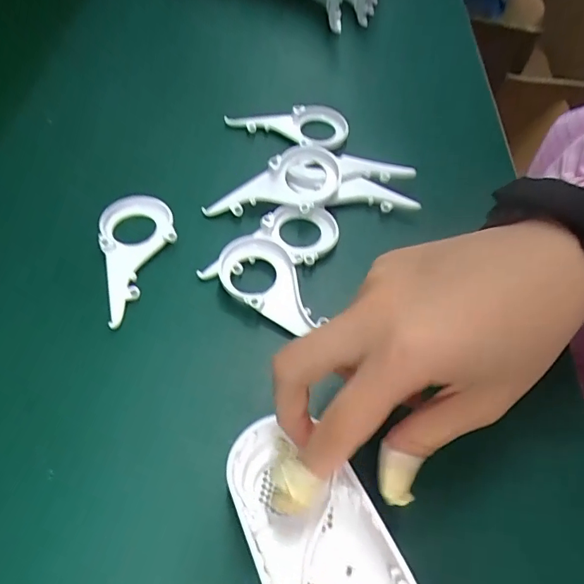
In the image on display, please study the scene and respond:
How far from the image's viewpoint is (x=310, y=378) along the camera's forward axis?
197 millimetres

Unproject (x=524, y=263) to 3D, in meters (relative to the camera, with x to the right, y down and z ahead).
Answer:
(0.096, -0.012, 0.195)

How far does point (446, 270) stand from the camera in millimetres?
205

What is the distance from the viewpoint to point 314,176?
333 millimetres

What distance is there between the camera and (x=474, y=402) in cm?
19.1

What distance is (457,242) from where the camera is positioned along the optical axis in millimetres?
213

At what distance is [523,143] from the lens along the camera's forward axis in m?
0.694

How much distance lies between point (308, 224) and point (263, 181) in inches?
1.68

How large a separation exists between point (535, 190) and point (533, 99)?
521mm

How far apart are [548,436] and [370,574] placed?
0.123 m

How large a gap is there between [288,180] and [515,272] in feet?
0.601

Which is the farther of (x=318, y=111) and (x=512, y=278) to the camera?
(x=318, y=111)

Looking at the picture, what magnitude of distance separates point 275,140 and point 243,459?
0.836ft

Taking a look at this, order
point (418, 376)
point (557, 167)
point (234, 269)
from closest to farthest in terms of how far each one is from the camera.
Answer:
1. point (418, 376)
2. point (557, 167)
3. point (234, 269)

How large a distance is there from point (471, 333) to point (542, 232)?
0.188 ft

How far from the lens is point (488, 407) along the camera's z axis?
7.54 inches

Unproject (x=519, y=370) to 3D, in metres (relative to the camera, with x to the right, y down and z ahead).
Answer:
(0.090, 0.031, 0.187)

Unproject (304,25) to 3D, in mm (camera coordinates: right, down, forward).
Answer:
(13, -275, 490)

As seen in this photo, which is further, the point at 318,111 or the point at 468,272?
the point at 318,111

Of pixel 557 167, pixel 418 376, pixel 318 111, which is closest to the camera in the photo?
pixel 418 376

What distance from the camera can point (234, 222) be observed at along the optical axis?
32.3 centimetres

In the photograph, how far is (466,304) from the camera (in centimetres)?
19.4

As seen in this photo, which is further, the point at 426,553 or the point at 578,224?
the point at 426,553
